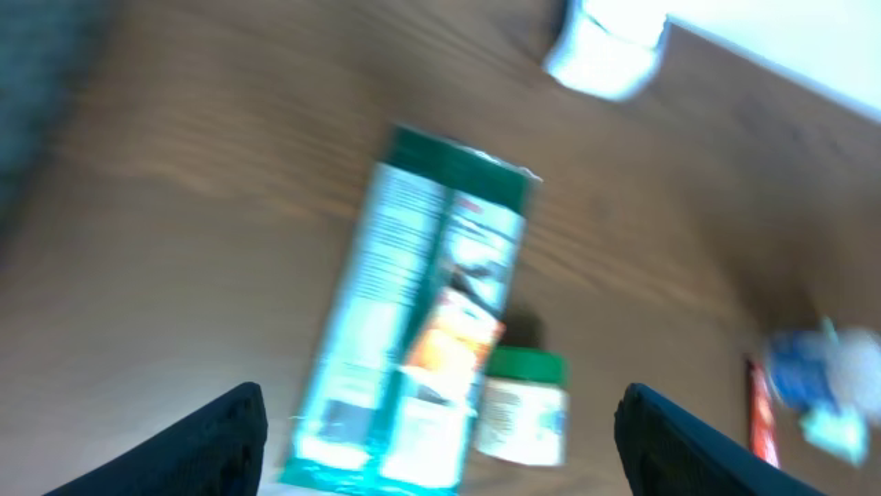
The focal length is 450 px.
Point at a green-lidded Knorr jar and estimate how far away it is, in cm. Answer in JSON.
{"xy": [521, 420], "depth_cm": 33.2}
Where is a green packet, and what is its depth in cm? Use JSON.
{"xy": [380, 436], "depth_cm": 34.3}
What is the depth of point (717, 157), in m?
0.530
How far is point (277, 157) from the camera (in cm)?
36.4
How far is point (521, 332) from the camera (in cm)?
41.2
